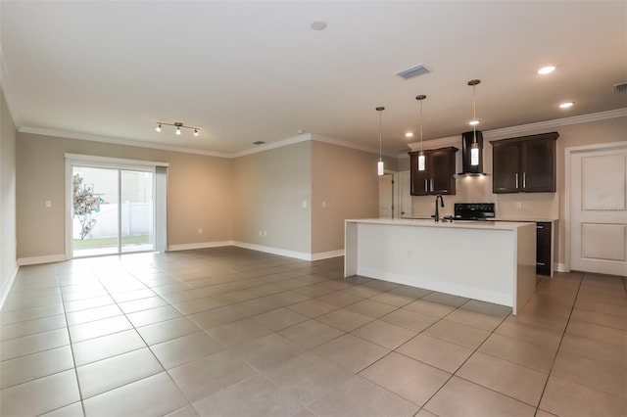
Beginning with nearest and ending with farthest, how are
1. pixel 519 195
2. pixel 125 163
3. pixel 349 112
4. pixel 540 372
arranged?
pixel 540 372 → pixel 349 112 → pixel 519 195 → pixel 125 163

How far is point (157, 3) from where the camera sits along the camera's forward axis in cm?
220

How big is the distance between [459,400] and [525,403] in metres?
0.38

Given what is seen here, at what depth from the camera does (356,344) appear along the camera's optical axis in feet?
8.20

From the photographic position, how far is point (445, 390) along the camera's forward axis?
187 cm

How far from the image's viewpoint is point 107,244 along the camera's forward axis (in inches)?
268

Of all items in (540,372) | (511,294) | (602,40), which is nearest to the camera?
(540,372)

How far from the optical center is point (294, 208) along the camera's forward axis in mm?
6637

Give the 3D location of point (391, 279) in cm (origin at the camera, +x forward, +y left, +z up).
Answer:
(446, -119, -108)

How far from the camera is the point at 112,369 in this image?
212 centimetres

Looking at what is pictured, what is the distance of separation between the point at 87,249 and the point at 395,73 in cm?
728

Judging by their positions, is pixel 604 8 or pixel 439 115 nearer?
pixel 604 8

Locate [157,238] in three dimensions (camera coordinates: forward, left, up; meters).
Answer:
(7.30, 3.89, -0.74)

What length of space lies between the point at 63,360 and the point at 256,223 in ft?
18.4

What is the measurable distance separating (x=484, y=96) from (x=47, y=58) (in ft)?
17.1

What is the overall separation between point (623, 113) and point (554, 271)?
2.78 meters

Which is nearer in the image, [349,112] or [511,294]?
[511,294]

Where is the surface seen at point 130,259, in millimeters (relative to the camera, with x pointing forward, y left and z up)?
(6223, 3879, -1092)

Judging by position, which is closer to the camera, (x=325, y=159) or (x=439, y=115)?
(x=439, y=115)

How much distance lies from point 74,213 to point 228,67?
560 centimetres

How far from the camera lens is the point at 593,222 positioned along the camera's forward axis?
5000 mm

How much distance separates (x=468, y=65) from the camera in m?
3.17

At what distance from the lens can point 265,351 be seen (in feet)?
7.78
